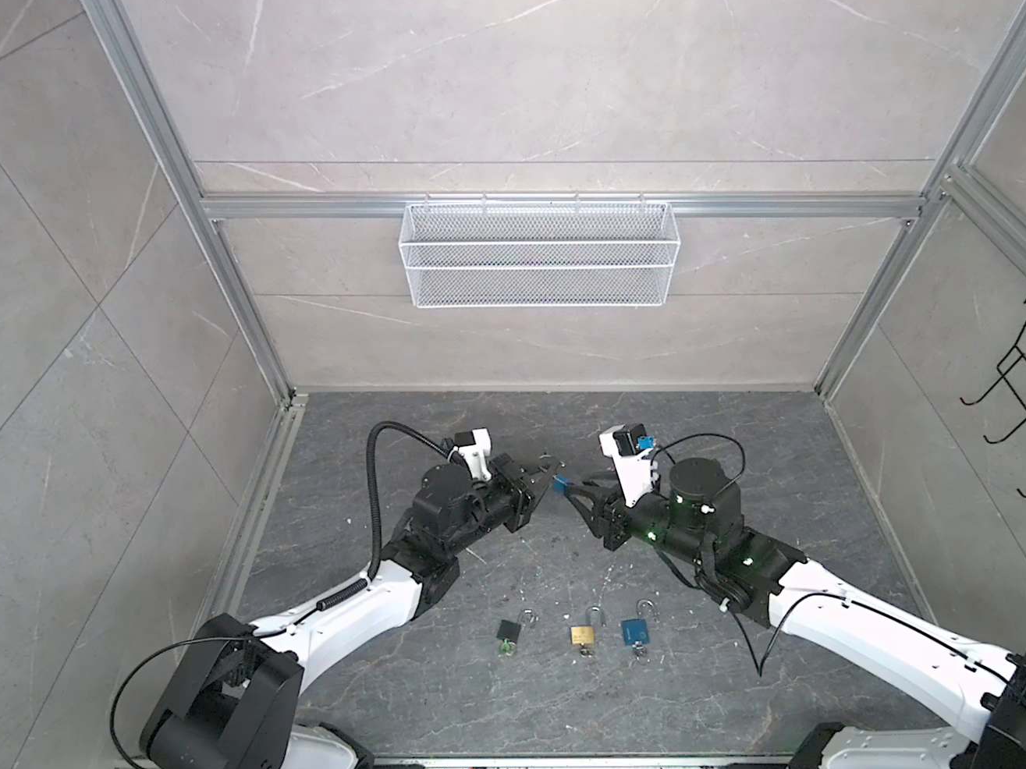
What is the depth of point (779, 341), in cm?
117.9
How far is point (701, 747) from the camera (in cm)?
79.2
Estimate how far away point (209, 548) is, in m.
1.016
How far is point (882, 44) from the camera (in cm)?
77.3
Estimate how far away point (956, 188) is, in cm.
86.6
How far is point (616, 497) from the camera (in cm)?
68.4
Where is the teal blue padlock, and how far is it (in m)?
(635, 629), 0.887 m
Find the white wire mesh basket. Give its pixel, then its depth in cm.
(446, 265), 95.6 cm
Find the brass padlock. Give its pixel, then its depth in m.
(584, 633), 0.896 m
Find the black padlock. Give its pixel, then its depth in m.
(508, 632), 0.883 m
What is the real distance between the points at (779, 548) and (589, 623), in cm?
40.2
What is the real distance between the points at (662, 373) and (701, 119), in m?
0.516
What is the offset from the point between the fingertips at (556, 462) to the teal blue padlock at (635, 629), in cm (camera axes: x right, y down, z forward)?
12.7, 26.4, 9.3
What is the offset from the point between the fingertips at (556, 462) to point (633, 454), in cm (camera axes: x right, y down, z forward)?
8.1, -1.6, -14.7
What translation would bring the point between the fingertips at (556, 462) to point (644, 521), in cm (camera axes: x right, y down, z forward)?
9.6, 6.2, -13.3
